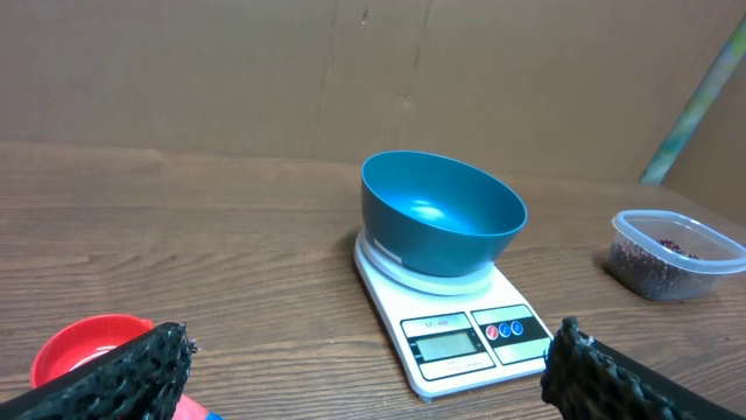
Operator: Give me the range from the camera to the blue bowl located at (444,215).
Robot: Around 17.7 inches.
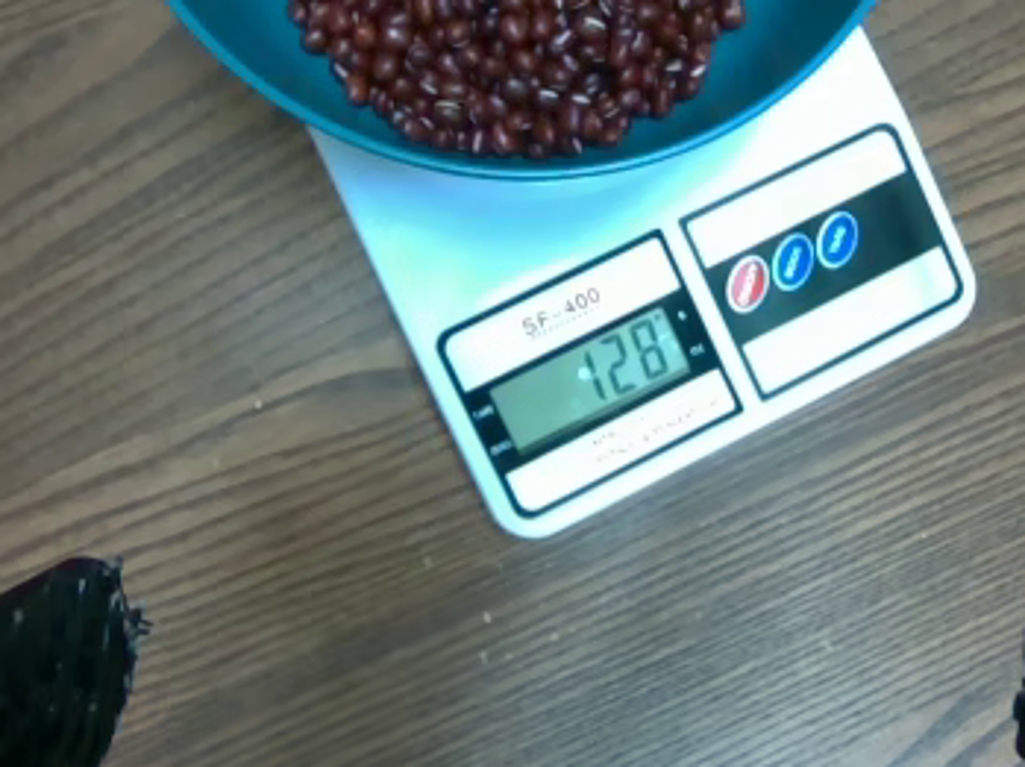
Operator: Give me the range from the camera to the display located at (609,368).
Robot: Around 10.2 inches.
